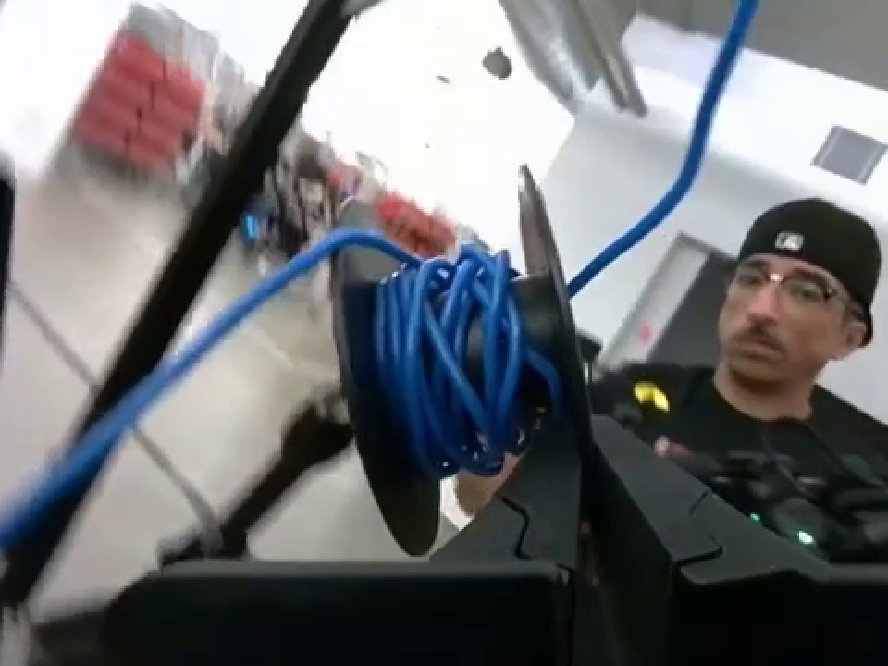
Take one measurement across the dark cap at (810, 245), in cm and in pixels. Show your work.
Physical size ≈ 15.0 cm
Endpoints: (763, 214), (876, 289)
Apparent size = √((876 − 763)² + (289 − 214)²) = 136 px
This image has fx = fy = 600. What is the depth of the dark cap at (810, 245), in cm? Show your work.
Depth = focal length × physical size / apparent size = 600 × 15.0 / 136 = 66.2 cm
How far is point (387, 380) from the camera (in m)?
0.106
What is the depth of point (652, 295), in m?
3.438
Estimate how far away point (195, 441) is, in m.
2.914
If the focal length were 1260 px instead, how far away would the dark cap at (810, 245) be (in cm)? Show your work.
Depth = focal length × physical size / apparent size = 1260 × 15.0 / 136 = 139.0 cm
